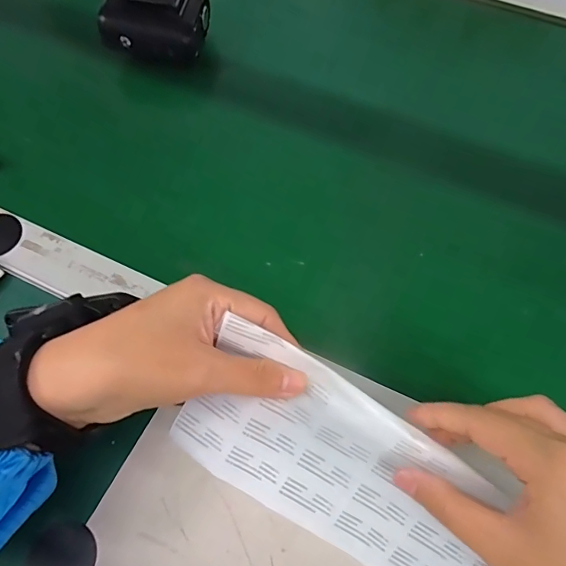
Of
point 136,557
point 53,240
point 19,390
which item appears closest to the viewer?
point 19,390

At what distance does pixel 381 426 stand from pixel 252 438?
6.6 centimetres

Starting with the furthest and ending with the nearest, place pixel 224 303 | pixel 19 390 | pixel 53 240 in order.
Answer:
1. pixel 53 240
2. pixel 224 303
3. pixel 19 390

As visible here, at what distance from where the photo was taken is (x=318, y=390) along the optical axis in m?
0.217

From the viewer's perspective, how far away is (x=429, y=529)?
8.57 inches

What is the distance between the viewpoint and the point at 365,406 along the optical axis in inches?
8.28

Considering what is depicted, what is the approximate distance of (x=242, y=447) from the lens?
0.749 feet

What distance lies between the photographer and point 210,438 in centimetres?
23.1

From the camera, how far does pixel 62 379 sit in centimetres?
18.6

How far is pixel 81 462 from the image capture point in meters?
0.265

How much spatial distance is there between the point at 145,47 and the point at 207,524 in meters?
0.395

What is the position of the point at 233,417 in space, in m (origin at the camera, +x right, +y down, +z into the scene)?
(-0.026, 0.069, 0.227)

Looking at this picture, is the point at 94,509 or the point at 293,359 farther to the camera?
the point at 94,509

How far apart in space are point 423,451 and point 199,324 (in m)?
0.121

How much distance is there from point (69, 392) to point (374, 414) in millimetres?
135

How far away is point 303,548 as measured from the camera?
24.7 centimetres

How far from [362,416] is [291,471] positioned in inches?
1.96

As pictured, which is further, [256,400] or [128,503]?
[128,503]

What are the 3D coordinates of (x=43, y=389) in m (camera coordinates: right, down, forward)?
(-0.099, 0.044, 0.184)

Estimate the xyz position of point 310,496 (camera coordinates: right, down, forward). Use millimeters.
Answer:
(14, 111, 228)

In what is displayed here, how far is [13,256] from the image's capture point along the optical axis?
335mm

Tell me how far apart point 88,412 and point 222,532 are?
0.115m

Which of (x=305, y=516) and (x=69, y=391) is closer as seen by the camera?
(x=69, y=391)
